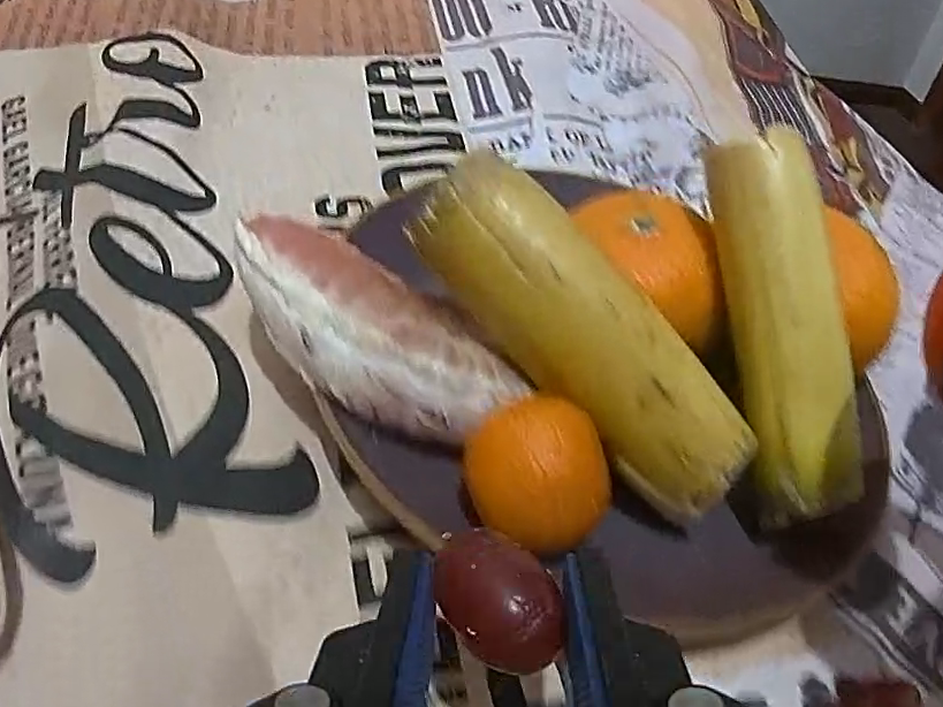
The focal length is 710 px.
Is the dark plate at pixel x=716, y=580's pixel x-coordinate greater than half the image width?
yes
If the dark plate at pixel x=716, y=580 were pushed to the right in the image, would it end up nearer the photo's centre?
no
